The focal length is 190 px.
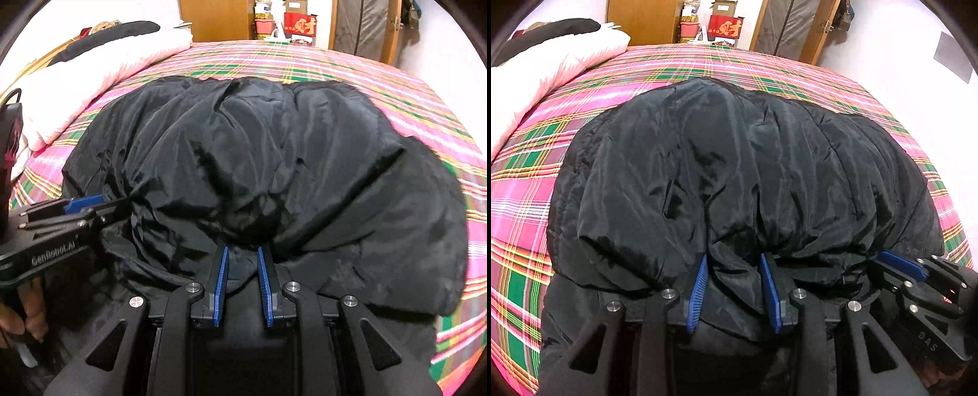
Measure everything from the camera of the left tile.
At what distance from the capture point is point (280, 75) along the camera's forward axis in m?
0.367

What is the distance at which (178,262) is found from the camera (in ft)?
0.397

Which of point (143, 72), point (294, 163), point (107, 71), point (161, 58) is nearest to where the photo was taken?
point (294, 163)

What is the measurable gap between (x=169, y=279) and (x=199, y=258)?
2.6cm

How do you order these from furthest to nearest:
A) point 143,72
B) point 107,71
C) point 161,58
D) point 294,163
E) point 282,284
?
1. point 161,58
2. point 143,72
3. point 107,71
4. point 294,163
5. point 282,284

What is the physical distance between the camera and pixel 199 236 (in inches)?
4.82

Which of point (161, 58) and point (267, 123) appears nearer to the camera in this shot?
point (267, 123)

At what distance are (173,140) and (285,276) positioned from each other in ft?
0.354

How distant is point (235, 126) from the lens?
0.113m

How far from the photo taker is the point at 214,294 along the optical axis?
7.1 cm

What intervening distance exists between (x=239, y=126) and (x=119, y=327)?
4.89 inches

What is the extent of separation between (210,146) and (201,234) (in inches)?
2.29

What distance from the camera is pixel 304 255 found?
0.385 feet

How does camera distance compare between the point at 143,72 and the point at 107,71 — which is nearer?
the point at 107,71

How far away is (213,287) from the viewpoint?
76 millimetres

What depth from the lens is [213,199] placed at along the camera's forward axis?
0.386 ft

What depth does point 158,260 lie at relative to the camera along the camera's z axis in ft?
0.403

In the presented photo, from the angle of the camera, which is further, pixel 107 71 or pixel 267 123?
pixel 107 71

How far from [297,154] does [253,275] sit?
0.082 m

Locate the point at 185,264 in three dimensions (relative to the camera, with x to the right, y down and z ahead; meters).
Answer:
(-0.040, 0.041, 0.121)

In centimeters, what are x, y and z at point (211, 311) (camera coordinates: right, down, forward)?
(-1.2, 4.1, 6.3)

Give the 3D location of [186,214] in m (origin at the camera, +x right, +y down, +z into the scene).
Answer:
(-0.037, 0.007, 0.121)

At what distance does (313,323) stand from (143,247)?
0.404 feet
